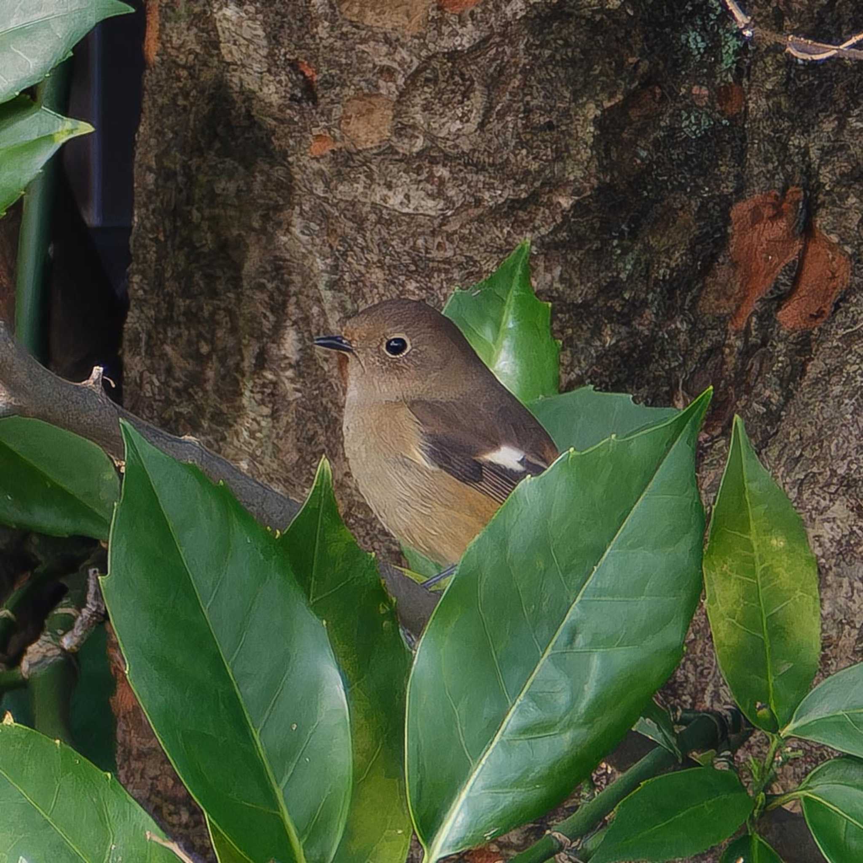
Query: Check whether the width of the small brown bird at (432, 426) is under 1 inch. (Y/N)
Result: N
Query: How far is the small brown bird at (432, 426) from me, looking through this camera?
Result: 18.7 inches
